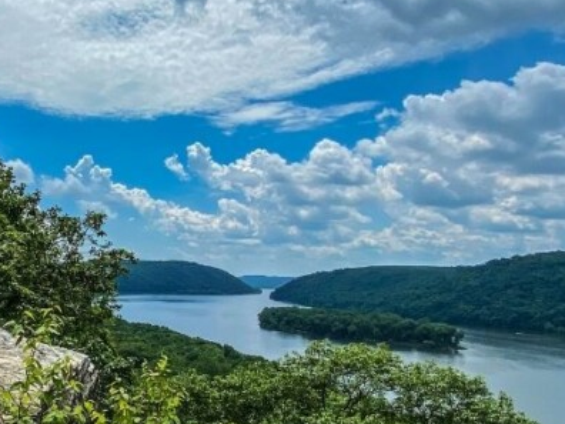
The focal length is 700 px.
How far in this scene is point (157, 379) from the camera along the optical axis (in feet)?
19.7

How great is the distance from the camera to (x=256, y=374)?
24840mm

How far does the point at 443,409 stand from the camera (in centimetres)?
2357

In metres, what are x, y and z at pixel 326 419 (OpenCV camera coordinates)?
(1.12, 6.11, 21.21)

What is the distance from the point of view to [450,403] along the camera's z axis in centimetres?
2367

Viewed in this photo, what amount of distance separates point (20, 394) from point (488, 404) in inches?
803

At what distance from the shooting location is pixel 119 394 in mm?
5482

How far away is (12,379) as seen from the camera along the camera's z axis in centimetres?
686

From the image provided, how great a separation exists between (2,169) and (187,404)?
10836mm

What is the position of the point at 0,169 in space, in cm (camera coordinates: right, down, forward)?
(-862, -132, 2011)

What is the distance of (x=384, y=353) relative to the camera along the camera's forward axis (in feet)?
80.0

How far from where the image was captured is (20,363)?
726 cm

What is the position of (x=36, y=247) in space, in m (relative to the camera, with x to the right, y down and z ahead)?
(-6.80, 0.98, 18.29)

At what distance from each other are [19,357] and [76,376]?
77 cm

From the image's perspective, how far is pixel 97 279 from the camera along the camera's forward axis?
19766 millimetres
